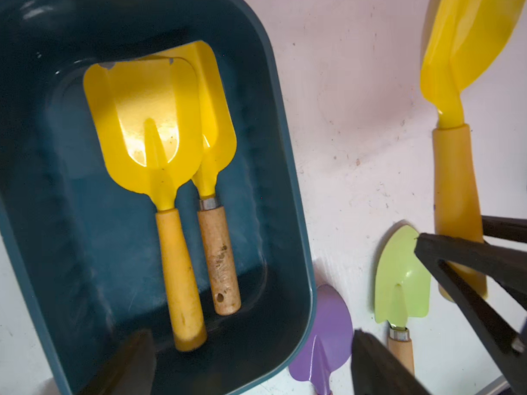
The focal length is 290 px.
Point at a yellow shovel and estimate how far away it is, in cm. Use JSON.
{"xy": [143, 100], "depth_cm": 19.1}
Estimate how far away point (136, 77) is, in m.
0.186
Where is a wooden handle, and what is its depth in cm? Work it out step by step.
Location: (212, 218)
Opposite edges: (211, 209), (229, 314)
Size in pixels = √((229 − 211)² + (314 − 209)²) = 107 px
Real size ≈ 7.9 cm
Depth = focal length × real size / size in pixels = 290 × 7.9 / 107 = 21.4 cm
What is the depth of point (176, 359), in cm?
22.3
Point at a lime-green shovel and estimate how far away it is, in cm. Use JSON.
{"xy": [401, 275], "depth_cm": 30.5}
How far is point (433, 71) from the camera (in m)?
0.162
